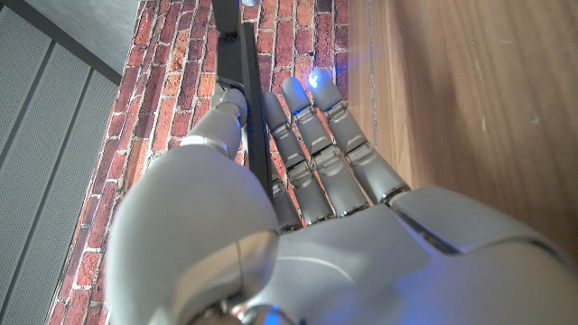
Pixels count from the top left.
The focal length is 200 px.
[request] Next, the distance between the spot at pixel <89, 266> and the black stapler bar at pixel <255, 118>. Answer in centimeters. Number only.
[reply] 78.7
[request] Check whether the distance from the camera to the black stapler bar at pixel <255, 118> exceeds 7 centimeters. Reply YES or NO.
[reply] YES
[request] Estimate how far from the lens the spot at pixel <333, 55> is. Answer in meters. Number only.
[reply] 0.672
